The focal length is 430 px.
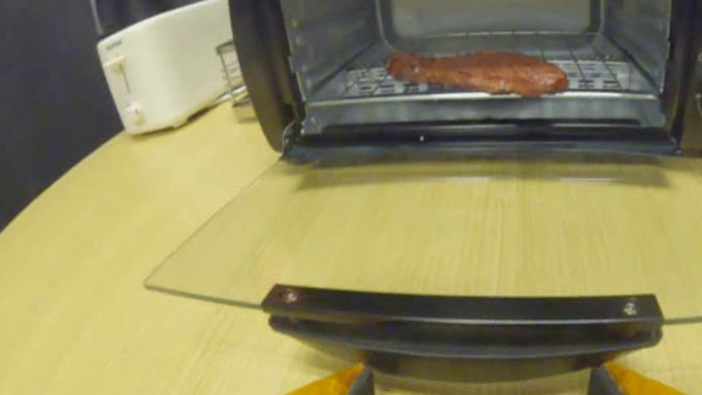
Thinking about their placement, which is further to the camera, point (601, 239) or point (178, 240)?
point (178, 240)

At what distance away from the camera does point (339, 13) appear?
36.2 centimetres

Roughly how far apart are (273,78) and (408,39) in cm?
22.9

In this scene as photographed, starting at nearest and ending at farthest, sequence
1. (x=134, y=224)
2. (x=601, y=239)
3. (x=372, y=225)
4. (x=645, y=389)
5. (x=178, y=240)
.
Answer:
(x=645, y=389)
(x=601, y=239)
(x=372, y=225)
(x=178, y=240)
(x=134, y=224)

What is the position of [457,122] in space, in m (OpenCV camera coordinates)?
(0.070, -0.058, 0.278)

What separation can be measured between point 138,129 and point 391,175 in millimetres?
424

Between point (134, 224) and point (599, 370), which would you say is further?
point (134, 224)

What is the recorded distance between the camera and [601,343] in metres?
0.108

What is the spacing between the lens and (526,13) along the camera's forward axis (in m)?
0.393

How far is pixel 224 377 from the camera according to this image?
17.0cm

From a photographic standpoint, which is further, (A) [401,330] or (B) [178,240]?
(B) [178,240]

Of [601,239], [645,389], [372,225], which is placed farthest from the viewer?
[372,225]

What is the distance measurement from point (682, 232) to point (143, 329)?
305 mm

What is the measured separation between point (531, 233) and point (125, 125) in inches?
22.36

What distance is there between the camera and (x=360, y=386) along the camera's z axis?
0.131 m

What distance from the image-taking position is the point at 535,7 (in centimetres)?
38.5

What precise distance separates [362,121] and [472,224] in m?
0.130

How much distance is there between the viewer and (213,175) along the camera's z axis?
364 mm

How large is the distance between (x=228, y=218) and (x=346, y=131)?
0.109 metres

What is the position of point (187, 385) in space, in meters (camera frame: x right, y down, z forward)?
(-0.083, 0.094, 0.168)

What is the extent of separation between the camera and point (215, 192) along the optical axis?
0.332m

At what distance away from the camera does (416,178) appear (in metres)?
0.283

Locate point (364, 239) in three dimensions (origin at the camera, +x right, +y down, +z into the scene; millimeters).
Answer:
(7, 26, 234)
